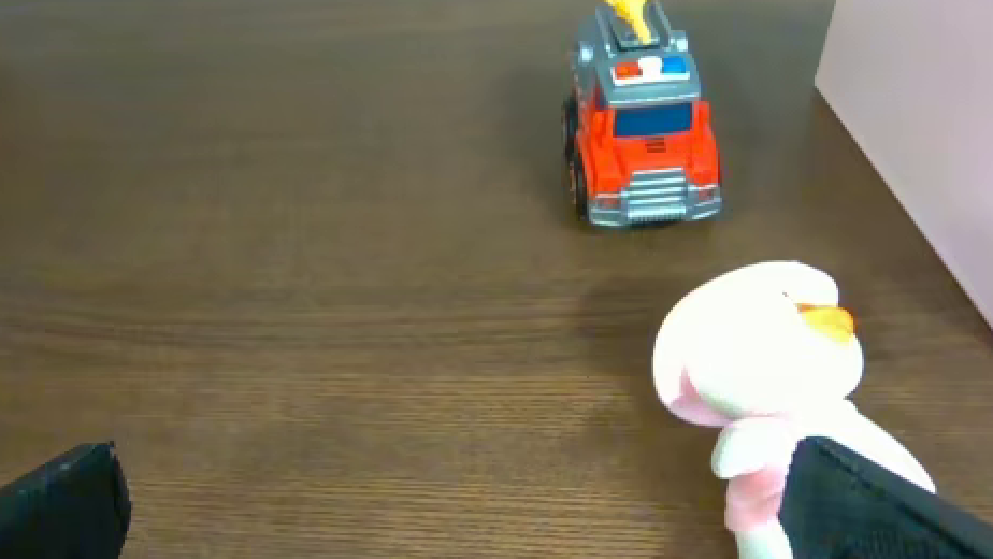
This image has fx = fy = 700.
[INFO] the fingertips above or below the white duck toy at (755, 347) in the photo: below
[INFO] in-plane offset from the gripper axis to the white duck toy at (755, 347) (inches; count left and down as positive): -3.6, 2.1
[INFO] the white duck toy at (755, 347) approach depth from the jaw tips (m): 0.106
